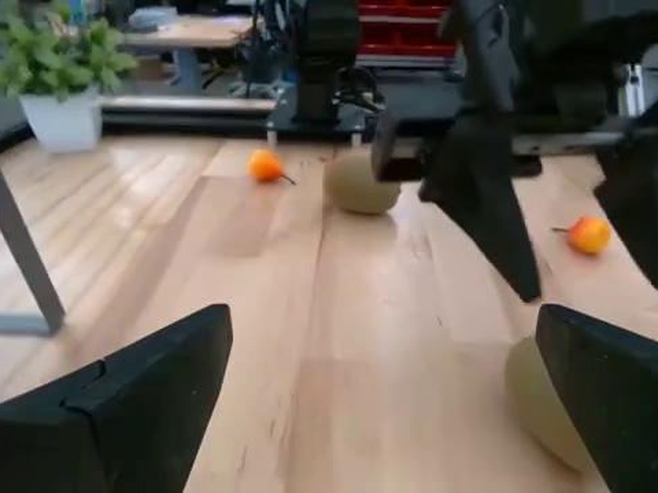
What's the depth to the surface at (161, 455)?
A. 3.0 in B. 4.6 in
A
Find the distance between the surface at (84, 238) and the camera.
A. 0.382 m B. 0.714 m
A
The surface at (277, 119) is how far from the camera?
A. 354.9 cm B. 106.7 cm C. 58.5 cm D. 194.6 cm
C
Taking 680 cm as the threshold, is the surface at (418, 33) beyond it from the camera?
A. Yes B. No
B
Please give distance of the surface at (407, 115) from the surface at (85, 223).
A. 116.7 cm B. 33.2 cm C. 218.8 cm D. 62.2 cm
B
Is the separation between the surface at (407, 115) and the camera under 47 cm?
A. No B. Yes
B
